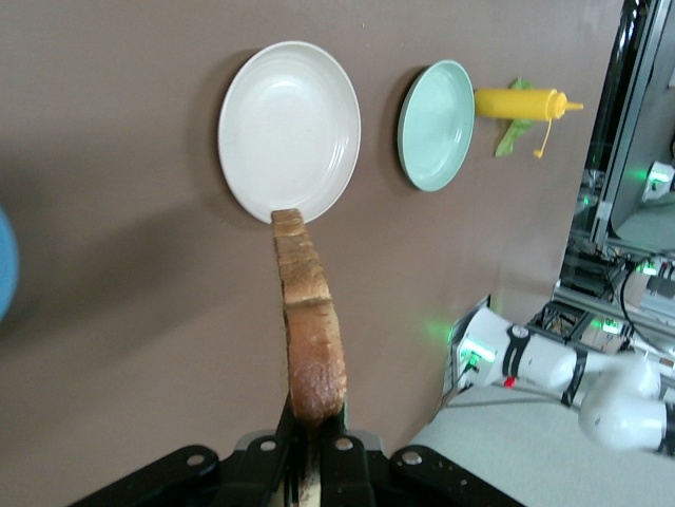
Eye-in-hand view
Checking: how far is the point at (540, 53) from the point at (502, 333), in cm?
63.9

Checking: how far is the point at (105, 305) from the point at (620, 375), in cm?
93.1

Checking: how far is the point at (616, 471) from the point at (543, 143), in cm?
85.0

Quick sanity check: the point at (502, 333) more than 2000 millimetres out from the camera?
no

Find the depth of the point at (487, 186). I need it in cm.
89.1

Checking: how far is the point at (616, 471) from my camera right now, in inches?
40.4

